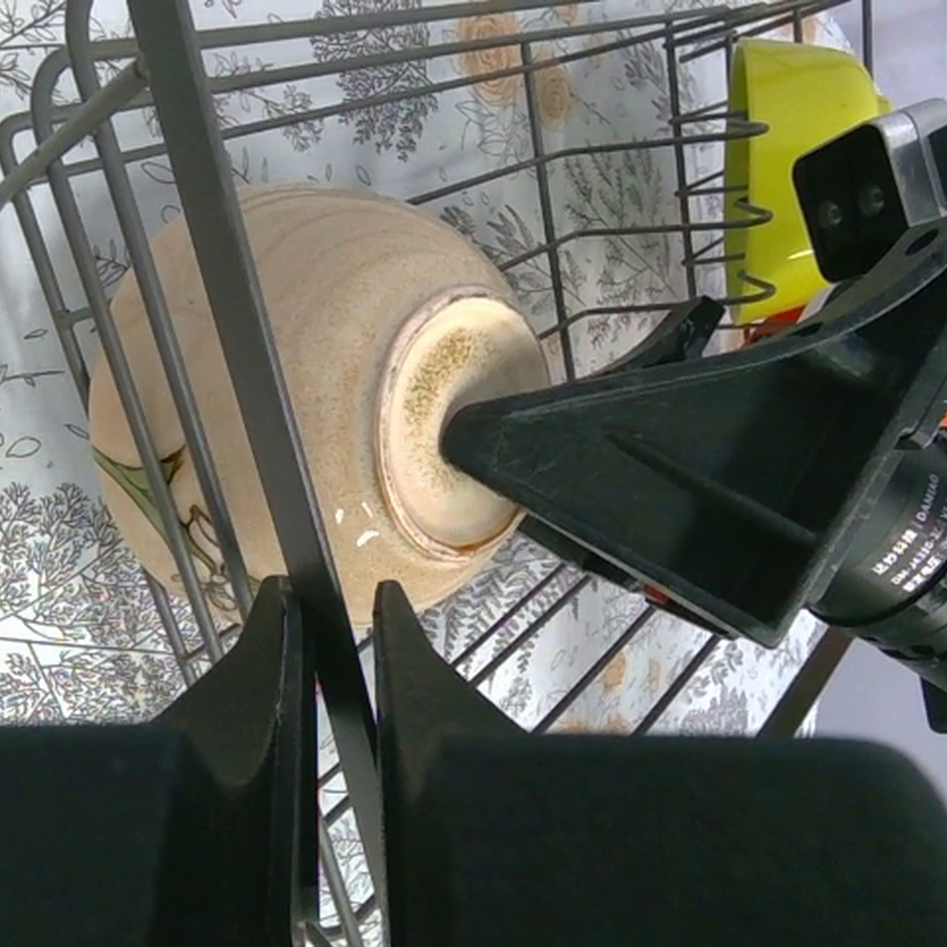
(1) If the two vertical halves of the frame changed places, would the part of the yellow-green bowl at (800, 89) be found to the right of the centre line?
Solution: No
(2) Of the left or right border of the picture, which does the yellow-green bowl at (800, 89) sit away from?
Solution: Left
